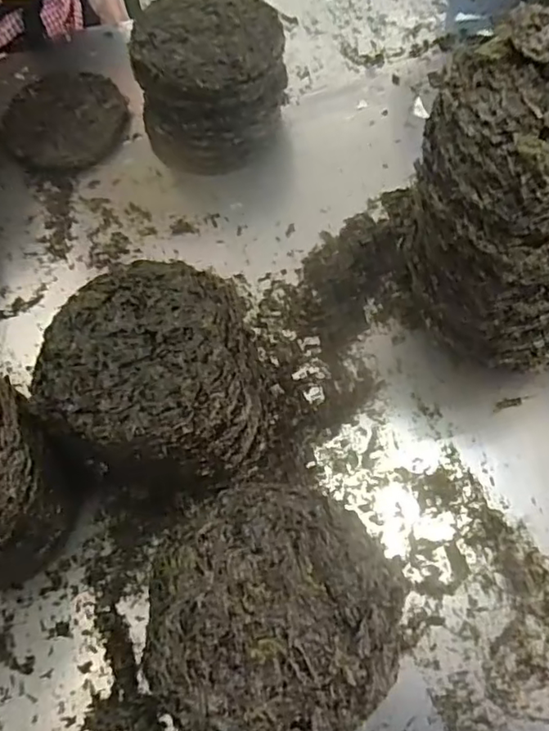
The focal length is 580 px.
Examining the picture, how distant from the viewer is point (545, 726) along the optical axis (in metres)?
0.554

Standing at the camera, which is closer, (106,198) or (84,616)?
(84,616)

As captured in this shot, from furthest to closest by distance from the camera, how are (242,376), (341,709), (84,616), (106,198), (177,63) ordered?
(106,198) → (177,63) → (84,616) → (242,376) → (341,709)

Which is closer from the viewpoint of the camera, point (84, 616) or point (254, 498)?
point (254, 498)

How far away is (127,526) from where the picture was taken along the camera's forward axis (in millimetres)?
656

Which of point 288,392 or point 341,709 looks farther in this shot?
point 288,392

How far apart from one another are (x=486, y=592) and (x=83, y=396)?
45.8 cm

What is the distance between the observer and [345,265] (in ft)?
2.498

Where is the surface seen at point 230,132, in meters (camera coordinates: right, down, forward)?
(-0.062, -0.326, 0.817)

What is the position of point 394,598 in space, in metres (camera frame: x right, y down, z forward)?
(0.095, 0.183, 0.447)

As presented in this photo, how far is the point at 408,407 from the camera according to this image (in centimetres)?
69.7

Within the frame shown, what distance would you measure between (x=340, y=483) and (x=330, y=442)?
0.166 ft

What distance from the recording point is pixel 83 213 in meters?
0.864

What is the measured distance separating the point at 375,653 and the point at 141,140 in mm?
798

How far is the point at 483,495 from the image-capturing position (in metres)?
0.644

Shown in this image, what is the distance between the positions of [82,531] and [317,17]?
905mm

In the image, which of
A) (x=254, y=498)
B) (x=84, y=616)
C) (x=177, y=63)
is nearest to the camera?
(x=254, y=498)

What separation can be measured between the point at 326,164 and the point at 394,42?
281 millimetres

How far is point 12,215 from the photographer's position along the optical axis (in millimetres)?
877

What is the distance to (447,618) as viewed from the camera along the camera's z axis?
0.596m

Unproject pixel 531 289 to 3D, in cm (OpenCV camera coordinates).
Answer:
(25.0, -7.3, 55.5)

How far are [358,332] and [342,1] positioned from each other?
0.650 metres

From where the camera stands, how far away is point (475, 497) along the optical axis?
25.33 inches
